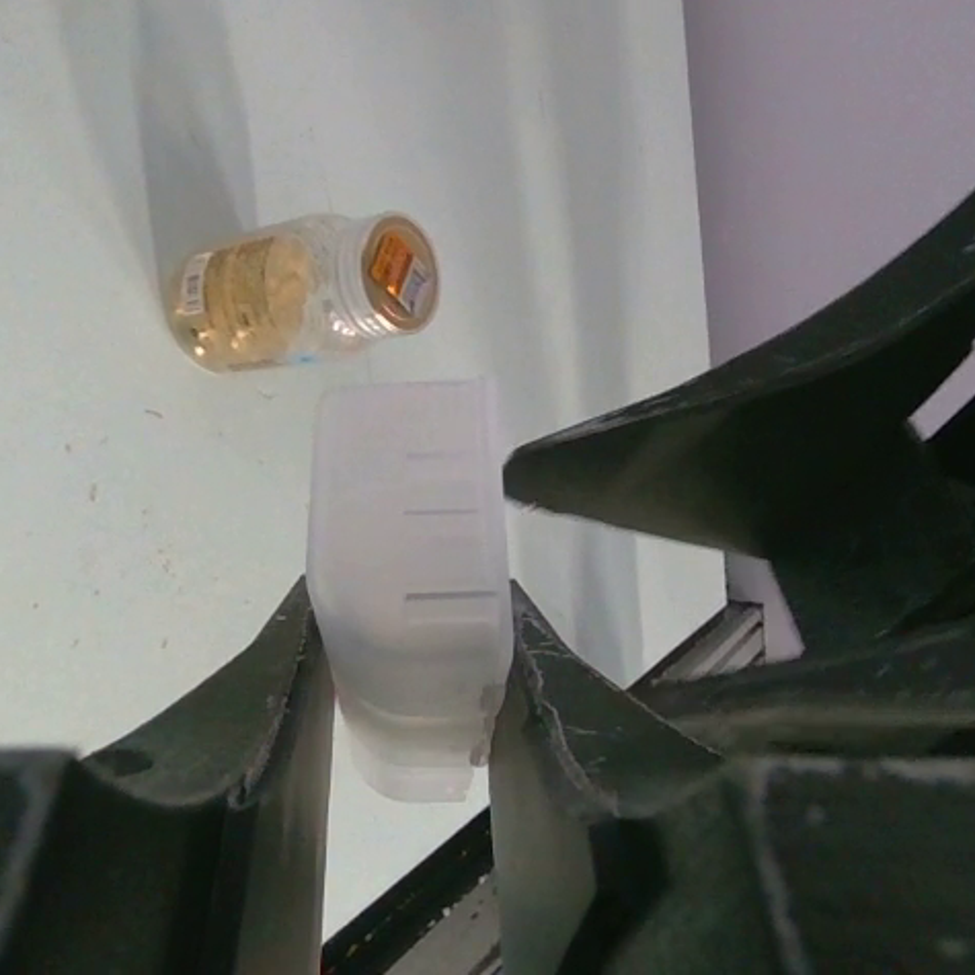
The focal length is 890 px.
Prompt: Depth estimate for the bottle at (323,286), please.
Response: Approx. 11.1 inches

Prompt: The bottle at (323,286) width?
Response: Approx. 1.8 inches

